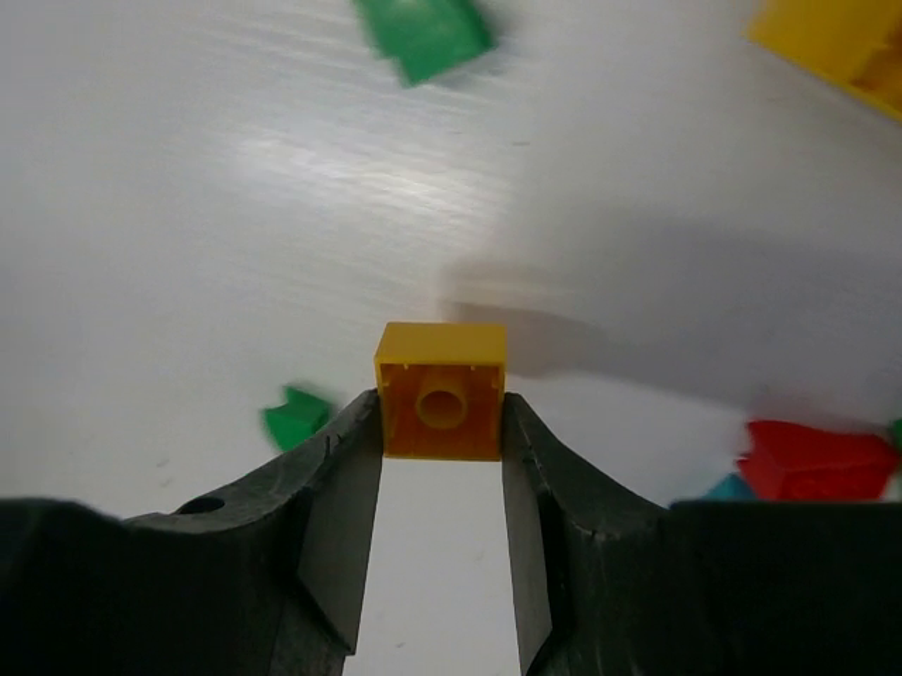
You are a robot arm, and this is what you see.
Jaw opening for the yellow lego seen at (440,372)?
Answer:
Around 31mm.
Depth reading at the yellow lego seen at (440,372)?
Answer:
Around 137mm.
